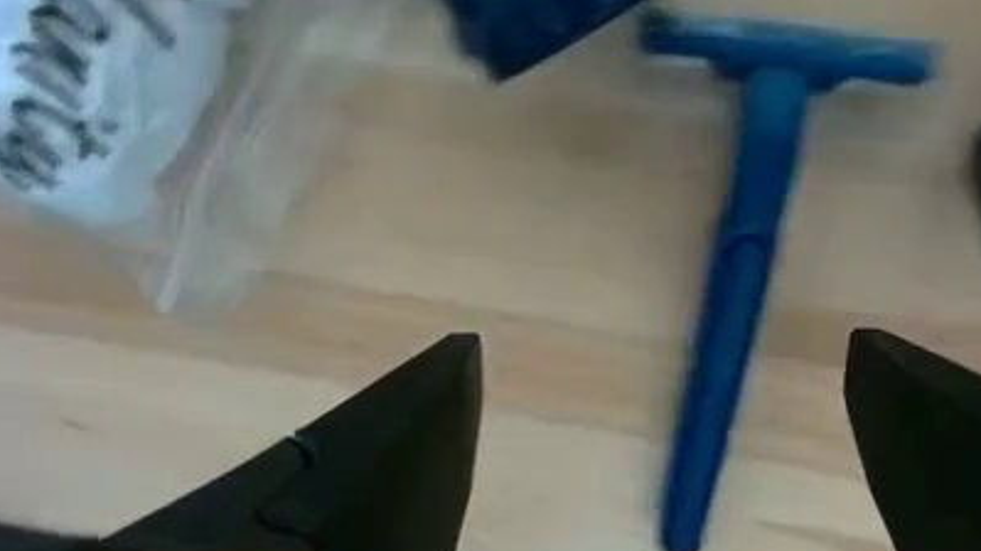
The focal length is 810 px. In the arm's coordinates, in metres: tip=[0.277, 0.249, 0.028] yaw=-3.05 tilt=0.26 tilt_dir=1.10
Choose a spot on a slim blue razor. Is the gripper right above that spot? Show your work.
Slim blue razor: at (738, 269)
Going straight down, the gripper lands at: (700, 236)
Offset right in the picture: about 0.007 m
Offset up in the picture: about -0.004 m
Picture right, in the arm's axes = (cos(yaw), sin(yaw)) = (cos(-3.05), sin(-3.05)) = (-0.996, -0.091)
Picture up, in the arm's axes = (-sin(yaw), cos(yaw)) = (0.091, -0.996)
Move = offset right * picture right + offset up * picture up = 0.007 * (-0.996, -0.091) + (-0.004) * (0.091, -0.996) = (-0.007, 0.003) m
Goal = tip + move = (0.277, 0.249) + (-0.007, 0.003) = (0.270, 0.252) m
Length of the move = sqrt((-0.007)^2 + 0.003^2) = 0.008 m
Lined up (within 0.02 m)? 0.008 < 0.02, so yes
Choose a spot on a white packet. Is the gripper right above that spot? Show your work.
White packet: at (23, 23)
Going straight down, the gripper lands at: (700, 236)
Offset right in the picture: about -0.091 m
Offset up in the picture: about 0.041 m
Picture right, in the arm's axes = (cos(yaw), sin(yaw)) = (cos(-3.05), sin(-3.05)) = (-0.996, -0.091)
Picture up, in the arm's axes = (-sin(yaw), cos(yaw)) = (0.091, -0.996)
Move = offset right * picture right + offset up * picture up = -0.091 * (-0.996, -0.091) + 0.041 * (0.091, -0.996) = (0.094, -0.033) m
Goal = tip + move = (0.277, 0.249) + (0.094, -0.033) = (0.371, 0.216) m
Length of the move = sqrt(0.094^2 + (-0.033)^2) = 0.100 m
Lined up (within 0.02 m)? 0.100 >= 0.02, so no
